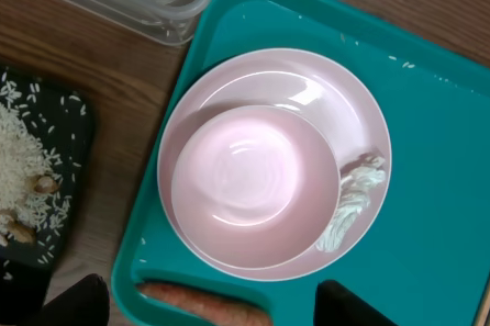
The span of the pink bowl from edge to edge is 12cm.
The estimated width of the plate located at (291, 79) is 19cm.
